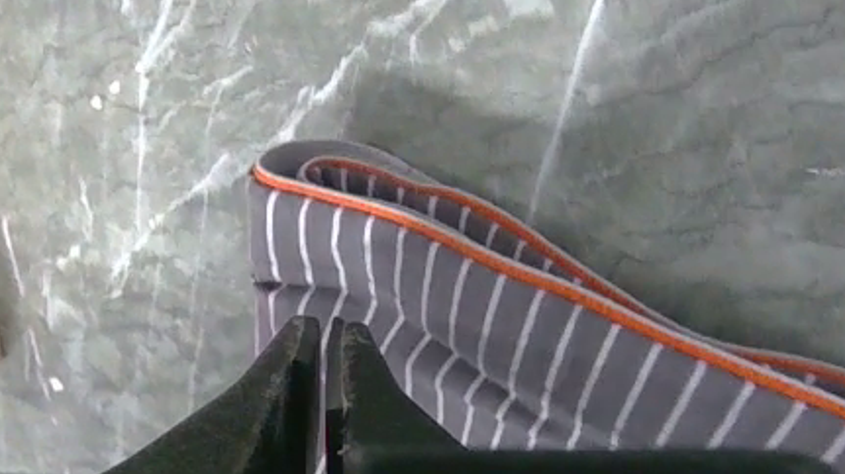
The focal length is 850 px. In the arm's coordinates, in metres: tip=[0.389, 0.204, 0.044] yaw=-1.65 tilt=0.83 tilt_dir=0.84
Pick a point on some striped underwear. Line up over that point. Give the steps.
Striped underwear: pixel (532, 357)
Spot straight below the gripper: (394, 300)
Gap right in the picture: about 0.028 m
Gap up in the picture: about -0.003 m
Picture right, in the arm's axes = (cos(yaw), sin(yaw)) = (cos(-1.65), sin(-1.65)) = (-0.079, -0.997)
Picture up, in the arm's axes = (-sin(yaw), cos(yaw)) = (0.997, -0.079)
Move = gap right * picture right + gap up * picture up = 0.028 * (-0.079, -0.997) + (-0.003) * (0.997, -0.079) = (-0.005, -0.028) m
New position = tip + move = (0.389, 0.204) + (-0.005, -0.028) = (0.384, 0.176) m
Distance to move = sqrt((-0.005)^2 + (-0.028)^2) = 0.028 m
Lined up before the move (within 0.02 m)? 0.028 >= 0.02, so no
